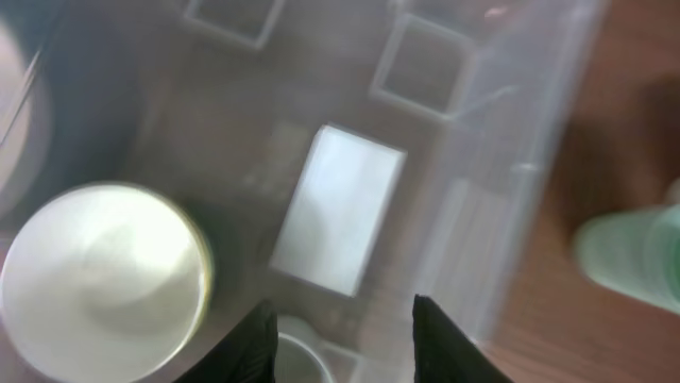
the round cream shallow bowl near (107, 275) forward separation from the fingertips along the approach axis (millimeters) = 127
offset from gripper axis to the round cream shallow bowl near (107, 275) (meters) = 0.167 left, 0.087 down
